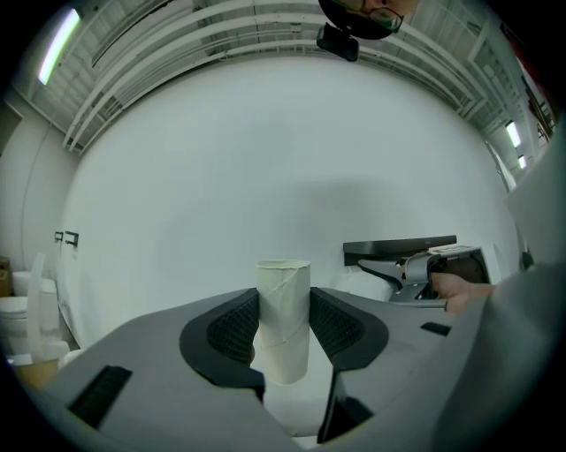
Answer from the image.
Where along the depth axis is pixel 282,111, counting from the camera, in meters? 0.376 m.
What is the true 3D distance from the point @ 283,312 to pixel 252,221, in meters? 0.225 m.
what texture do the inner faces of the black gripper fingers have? ridged, with fine ribs
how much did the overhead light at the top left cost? The photo doesn't show what the light cost, so I can't tell.
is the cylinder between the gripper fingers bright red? No, it's white or off-white.
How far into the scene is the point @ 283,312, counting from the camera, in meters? 0.076 m.
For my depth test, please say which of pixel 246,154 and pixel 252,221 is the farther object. Pixel 246,154.
